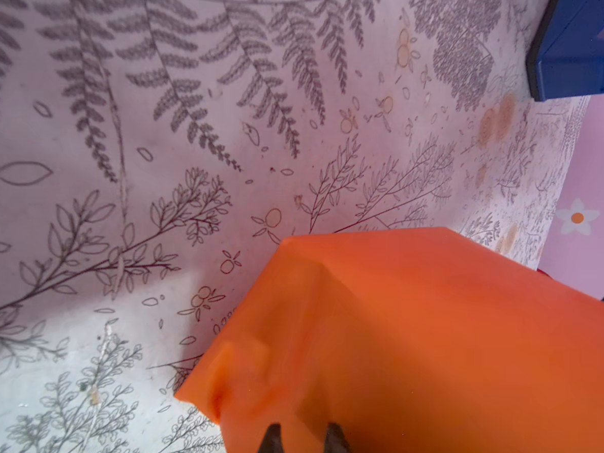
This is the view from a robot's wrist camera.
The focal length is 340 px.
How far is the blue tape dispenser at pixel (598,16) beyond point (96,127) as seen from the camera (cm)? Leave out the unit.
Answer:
18.0
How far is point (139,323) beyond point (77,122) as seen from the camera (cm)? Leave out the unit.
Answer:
2.4
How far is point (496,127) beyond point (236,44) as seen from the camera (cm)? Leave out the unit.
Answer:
17.3
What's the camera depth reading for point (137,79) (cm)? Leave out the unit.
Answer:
9.6
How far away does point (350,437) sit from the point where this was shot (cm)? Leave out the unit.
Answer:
9.3
